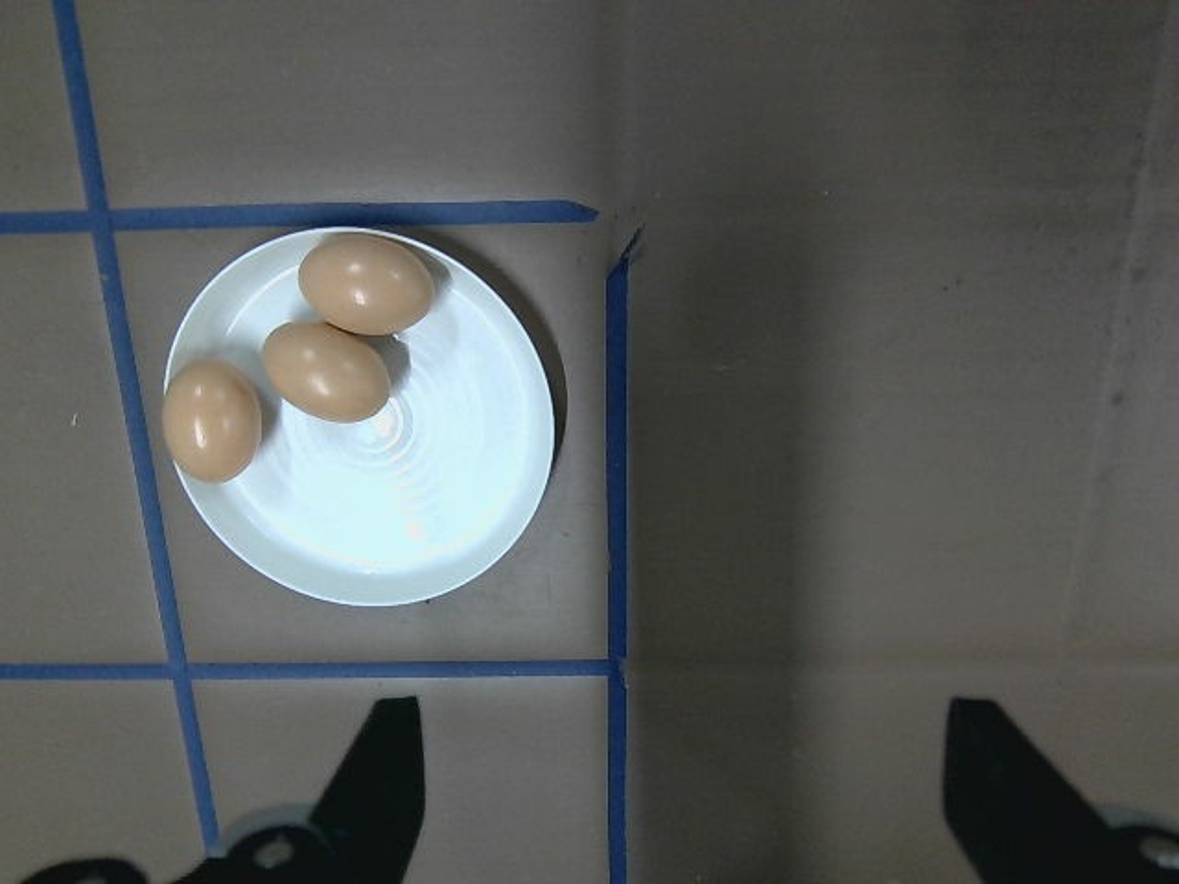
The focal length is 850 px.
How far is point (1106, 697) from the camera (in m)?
0.459
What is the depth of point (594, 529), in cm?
43.6
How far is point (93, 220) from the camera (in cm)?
39.4
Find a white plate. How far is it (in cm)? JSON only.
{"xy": [391, 507], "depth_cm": 43.0}
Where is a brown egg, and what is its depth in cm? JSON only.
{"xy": [365, 284], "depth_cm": 36.5}
